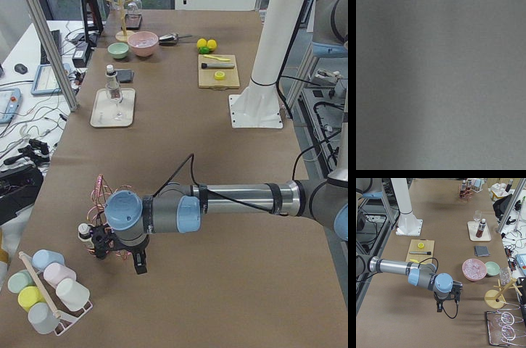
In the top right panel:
I want to know how far the point at (379, 75) is from the camera.

0.336 meters

Looking at this photo, what's the depth of the point at (484, 58)?

0.324 meters

I want to know how far the point at (461, 131) is from the camera.

0.332 meters

please estimate depth for the point at (518, 74)

0.322 meters

Determine whether the point at (433, 7) is positioned at a distance of less than 0.13 meters from the camera. (Y/N)

N

Report the depth value at the point at (491, 156).

0.330 meters

How far from the camera would you say the point at (454, 99) is?

0.330 meters

